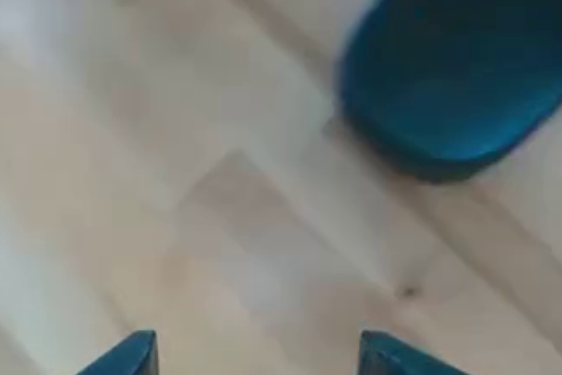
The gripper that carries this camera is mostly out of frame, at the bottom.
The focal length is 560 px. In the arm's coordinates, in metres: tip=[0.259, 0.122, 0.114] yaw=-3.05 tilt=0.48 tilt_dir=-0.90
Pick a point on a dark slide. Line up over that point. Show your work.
Dark slide: pixel (497, 47)
Where the gripper would land: (329, 319)
Gap right in the picture ≈ 0.061 m
Gap up in the picture ≈ 0.096 m
Picture right, in the arm's axes = (cos(yaw), sin(yaw)) = (cos(-3.05), sin(-3.05)) = (-0.996, -0.091)
Picture up, in the arm's axes = (-sin(yaw), cos(yaw)) = (0.091, -0.996)
Move = gap right × picture right + gap up × picture up = 0.061 × (-0.996, -0.091) + 0.096 × (0.091, -0.996) = (-0.052, -0.101) m
New position = tip + move = (0.259, 0.122) + (-0.052, -0.101) = (0.207, 0.021) m
Distance to move = √((-0.052)² + (-0.101)²) = 0.114 m
Already lined up (within 0.02 m)? 0.114 ≥ 0.02, so no
